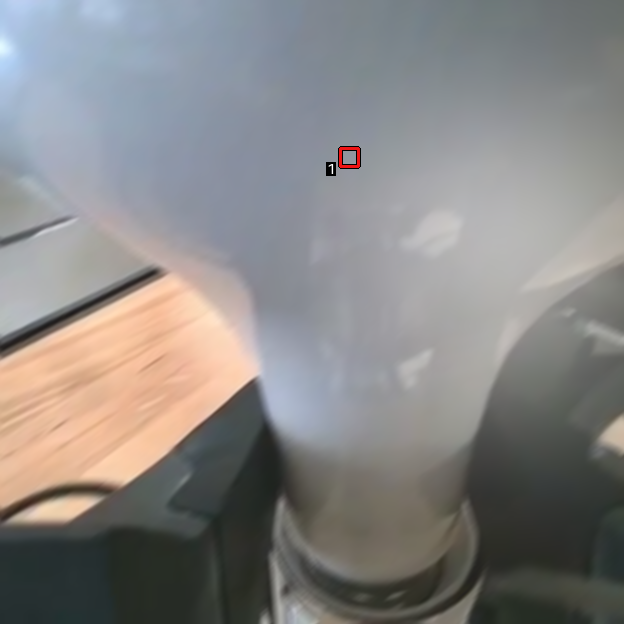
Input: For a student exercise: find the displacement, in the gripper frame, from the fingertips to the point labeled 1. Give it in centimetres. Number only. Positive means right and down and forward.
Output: [-0.8, -5.1, -4.8]
